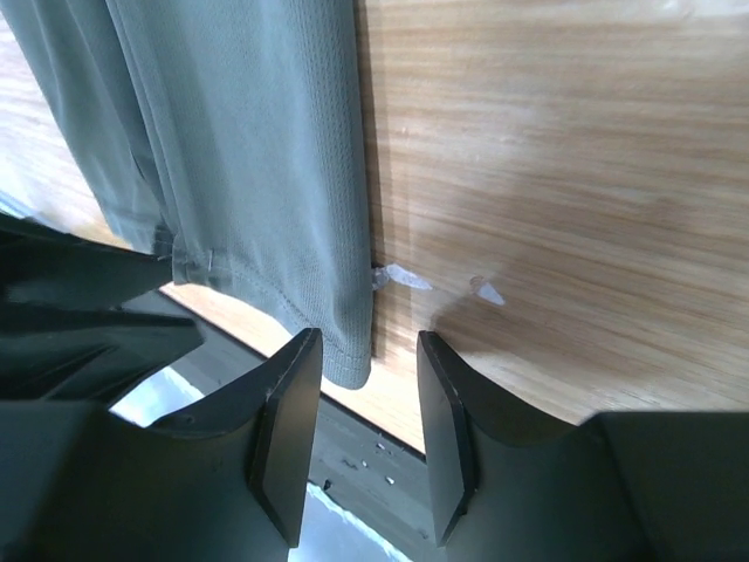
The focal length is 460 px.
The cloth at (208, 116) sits 9.4 cm from the gripper's fingertips.
